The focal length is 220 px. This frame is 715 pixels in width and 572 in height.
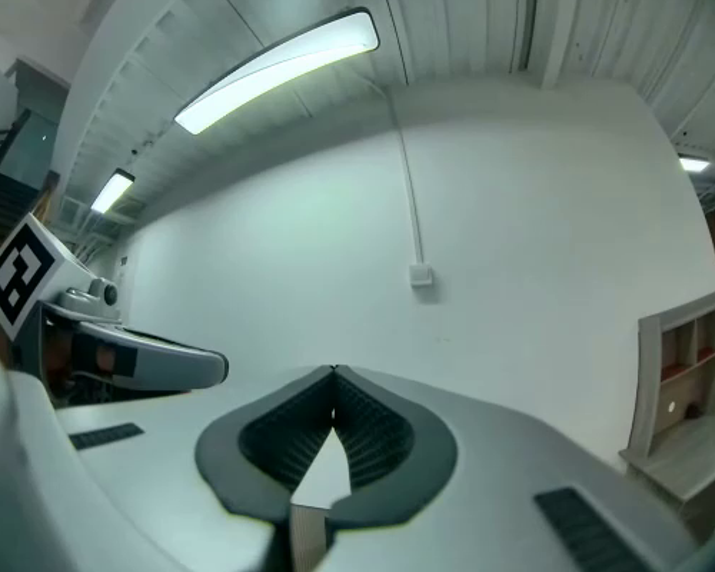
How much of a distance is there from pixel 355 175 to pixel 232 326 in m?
1.120

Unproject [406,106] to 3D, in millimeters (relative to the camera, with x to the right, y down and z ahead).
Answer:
(310, -1032, 1007)

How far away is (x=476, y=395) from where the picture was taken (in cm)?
75.1

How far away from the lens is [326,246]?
103.5cm

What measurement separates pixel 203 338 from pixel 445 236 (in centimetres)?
156.0

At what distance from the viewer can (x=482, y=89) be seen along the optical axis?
875 mm

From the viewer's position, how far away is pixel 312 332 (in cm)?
100.1

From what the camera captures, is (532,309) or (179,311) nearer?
(532,309)

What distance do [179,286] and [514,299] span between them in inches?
84.47

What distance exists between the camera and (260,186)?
4.134 ft

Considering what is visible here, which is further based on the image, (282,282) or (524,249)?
(282,282)

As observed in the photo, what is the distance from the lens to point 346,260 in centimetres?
99.2

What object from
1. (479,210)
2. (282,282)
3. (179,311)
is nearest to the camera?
(479,210)

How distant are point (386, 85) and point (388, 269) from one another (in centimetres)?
120.5

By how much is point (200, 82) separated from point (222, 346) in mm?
1722

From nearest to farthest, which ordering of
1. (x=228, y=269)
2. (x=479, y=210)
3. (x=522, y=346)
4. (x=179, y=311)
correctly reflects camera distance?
1. (x=522, y=346)
2. (x=479, y=210)
3. (x=228, y=269)
4. (x=179, y=311)

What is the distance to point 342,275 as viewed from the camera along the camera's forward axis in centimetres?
99.0

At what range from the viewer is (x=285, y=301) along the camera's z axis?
1.072 meters

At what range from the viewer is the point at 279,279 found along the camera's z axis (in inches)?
43.32

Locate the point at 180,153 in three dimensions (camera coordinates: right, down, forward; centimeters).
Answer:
(-159.7, -117.7, 137.4)

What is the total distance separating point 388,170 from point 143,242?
285.8 cm

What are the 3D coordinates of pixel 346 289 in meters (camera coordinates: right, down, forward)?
(-0.048, 0.017, 0.973)

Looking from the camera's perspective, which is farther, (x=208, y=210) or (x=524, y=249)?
(x=208, y=210)
